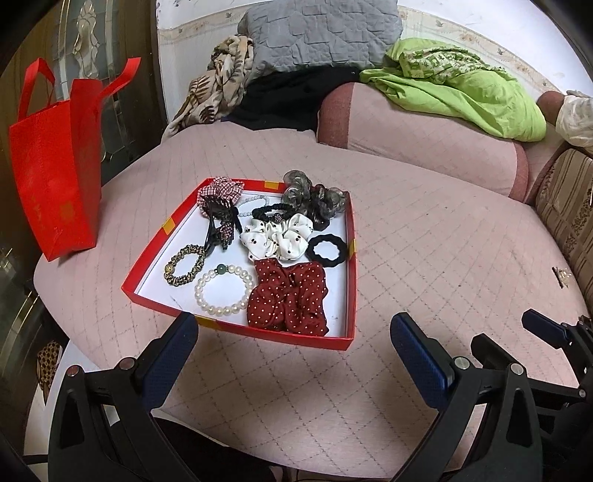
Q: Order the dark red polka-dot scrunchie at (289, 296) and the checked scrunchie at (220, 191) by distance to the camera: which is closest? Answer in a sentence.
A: That's the dark red polka-dot scrunchie.
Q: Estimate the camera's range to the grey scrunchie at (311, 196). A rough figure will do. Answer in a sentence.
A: Its depth is about 32 cm.
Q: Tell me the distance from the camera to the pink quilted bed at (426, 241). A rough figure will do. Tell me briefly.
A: Maybe 34 cm.
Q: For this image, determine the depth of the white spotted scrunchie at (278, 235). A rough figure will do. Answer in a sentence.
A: It's roughly 28 cm from the lens.
